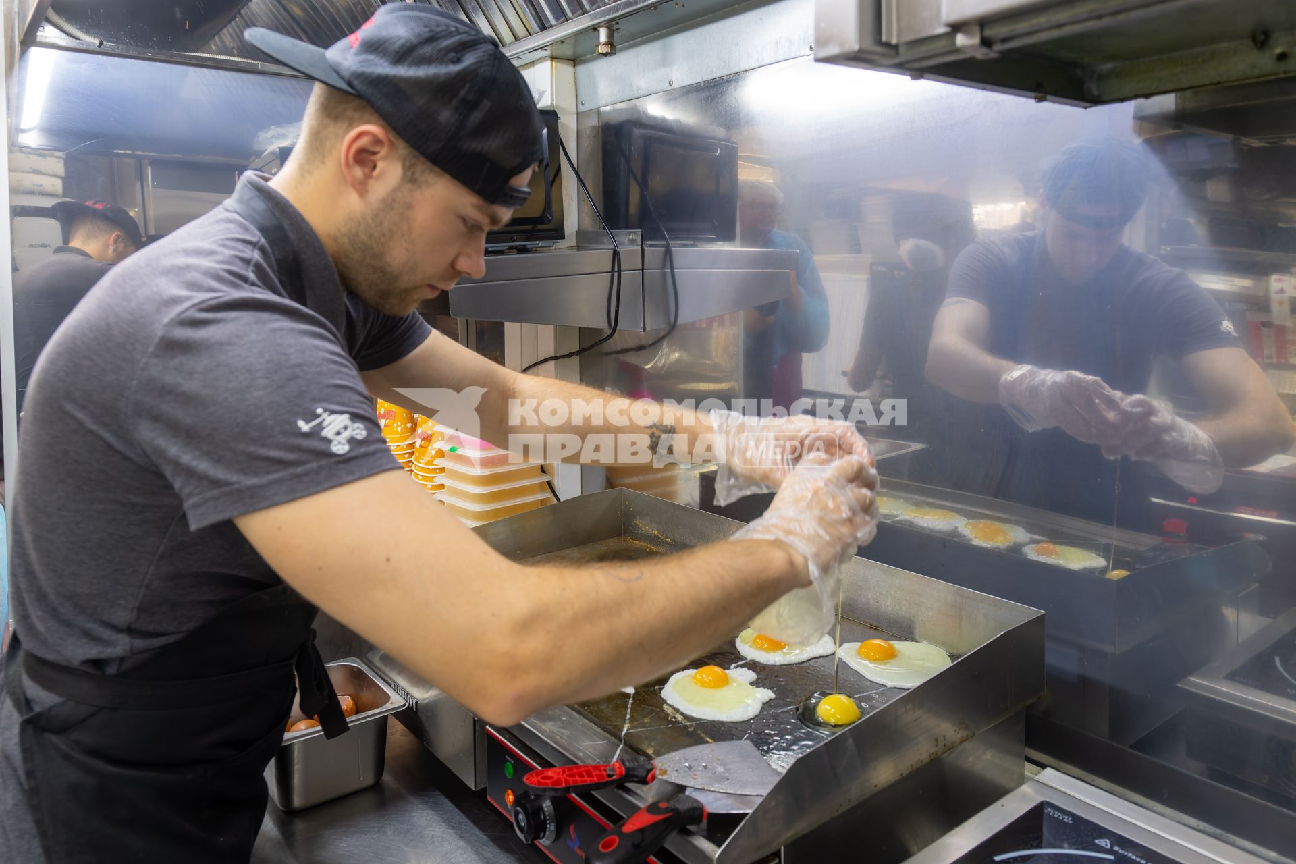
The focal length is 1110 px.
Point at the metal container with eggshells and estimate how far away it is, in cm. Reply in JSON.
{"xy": [340, 754], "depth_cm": 132.8}
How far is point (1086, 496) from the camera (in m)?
1.185
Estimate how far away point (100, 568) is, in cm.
87.3
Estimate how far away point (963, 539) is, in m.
1.284
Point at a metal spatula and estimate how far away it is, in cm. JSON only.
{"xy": [719, 768], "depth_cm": 105.3}
